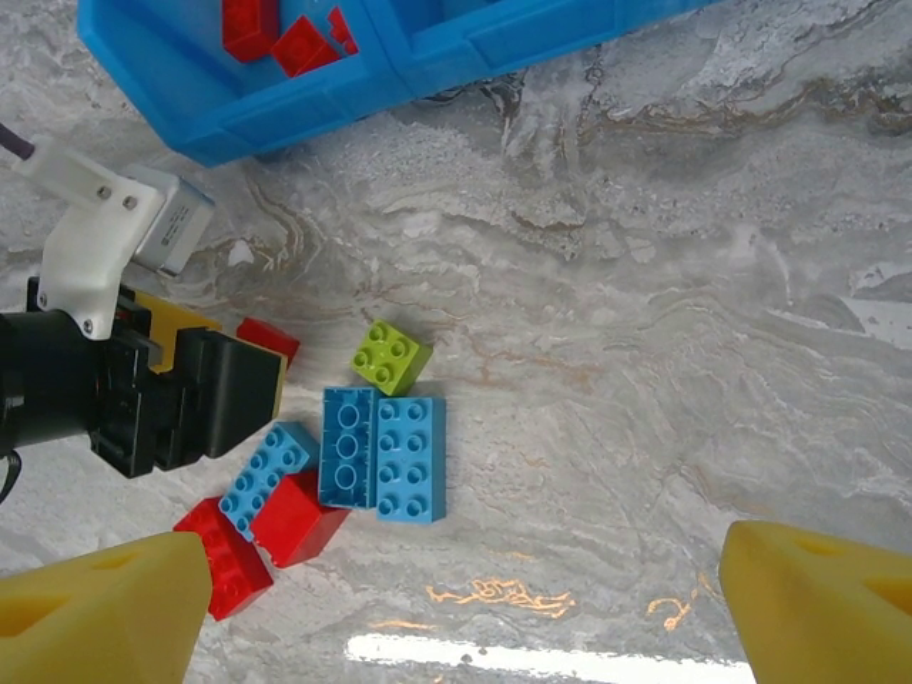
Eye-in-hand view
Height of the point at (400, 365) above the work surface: 1.9 cm.
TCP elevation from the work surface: 19.2 cm.
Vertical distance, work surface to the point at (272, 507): 3.1 cm.
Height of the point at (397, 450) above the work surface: 1.9 cm.
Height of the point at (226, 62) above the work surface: 1.9 cm.
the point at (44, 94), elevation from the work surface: 0.0 cm.
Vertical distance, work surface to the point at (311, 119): 3.5 cm.
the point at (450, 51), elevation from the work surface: 5.1 cm.
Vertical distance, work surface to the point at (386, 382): 2.3 cm.
